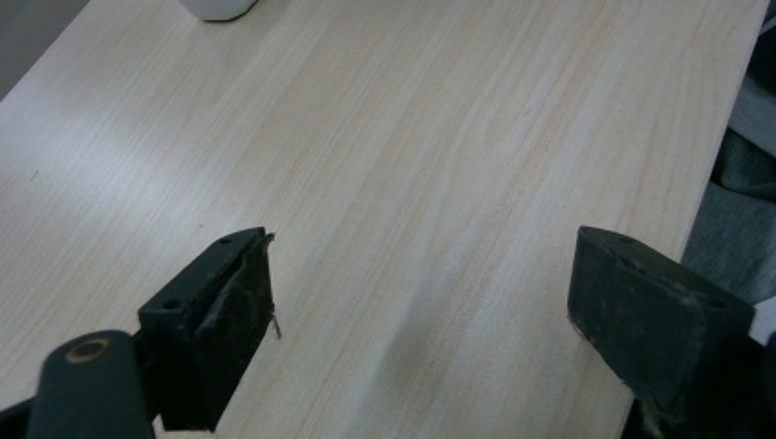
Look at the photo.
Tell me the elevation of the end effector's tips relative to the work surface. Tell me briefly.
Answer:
The fingertips are 0.9 inches off the work surface.
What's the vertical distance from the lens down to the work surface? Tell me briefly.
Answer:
The camera is 4.8 inches above the work surface.
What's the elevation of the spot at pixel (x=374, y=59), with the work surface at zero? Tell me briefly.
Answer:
The spot at pixel (x=374, y=59) is 0.0 inches above the work surface.
